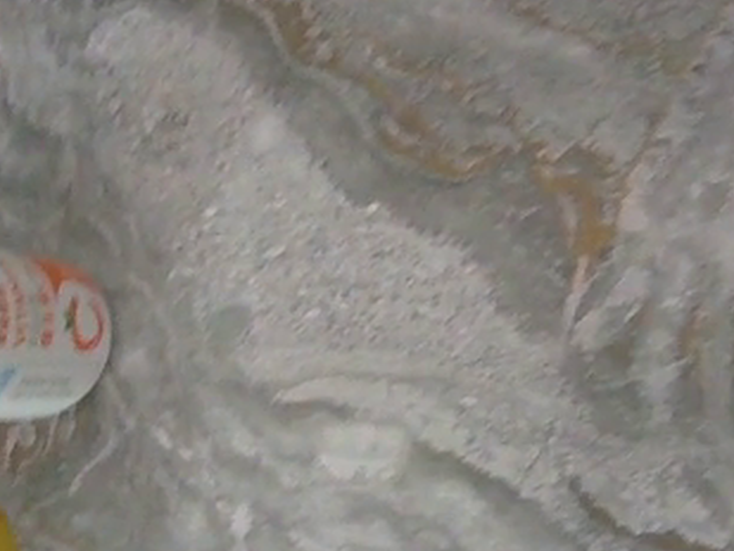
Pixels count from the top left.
<question>Please report the distance between the lens and pixel column 438, row 214.</question>
<answer>0.252 m</answer>
<question>So how far away from us is pixel column 162, row 153 in this picture?</question>
<answer>0.275 m</answer>
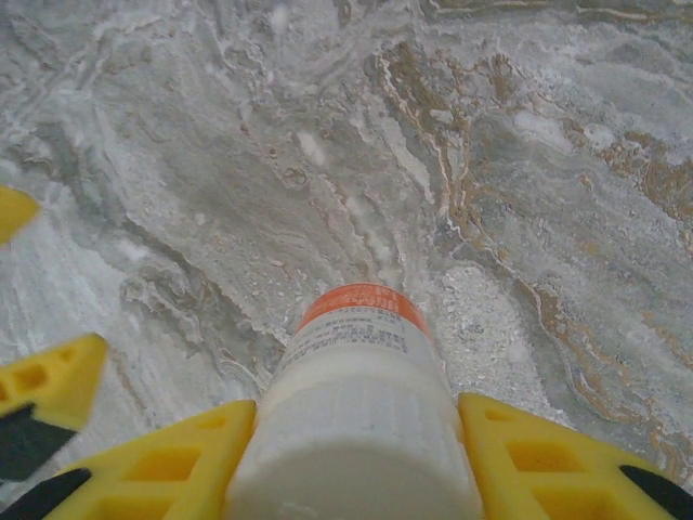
<question>Please report the distance between the lens and pixel column 142, row 312.</question>
<answer>0.374 m</answer>
<question>So how far away from us is pixel column 667, row 113 in this picture?</question>
<answer>0.232 m</answer>
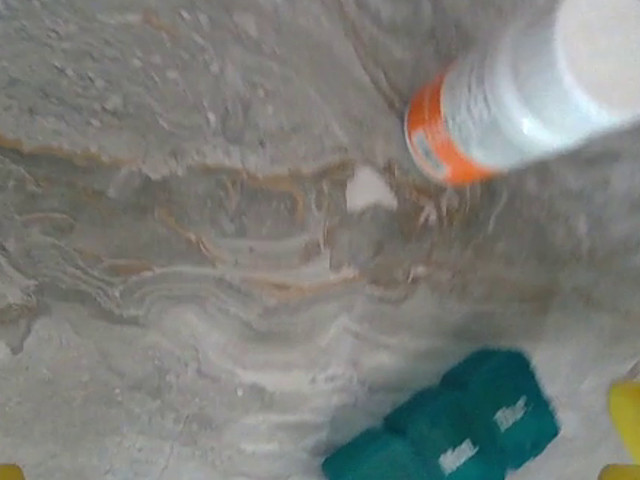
<question>Please report the distance between the lens and pixel column 436, row 234.</question>
<answer>0.232 m</answer>
<question>So how far away from us is pixel column 477, row 6 in this picture?</question>
<answer>0.252 m</answer>
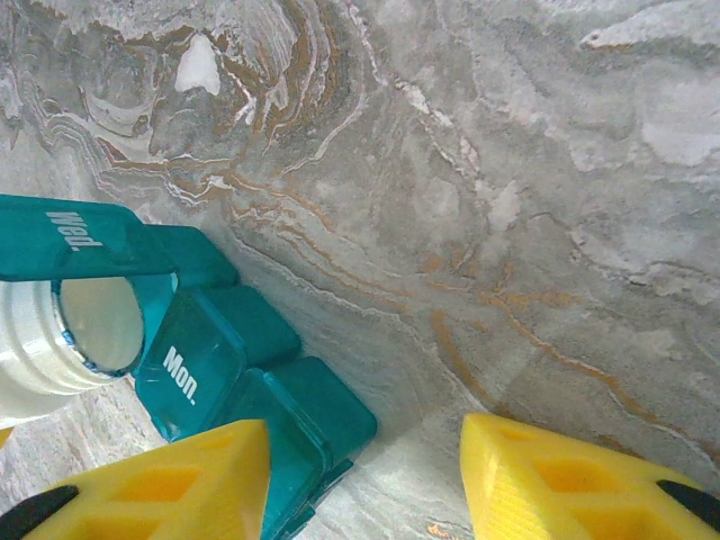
<question>Please report the distance between the lens and pixel column 451, row 413.</question>
<answer>0.097 m</answer>
<question>So how far away from us is pixel column 307, row 110 in this picture?</question>
<answer>0.114 m</answer>
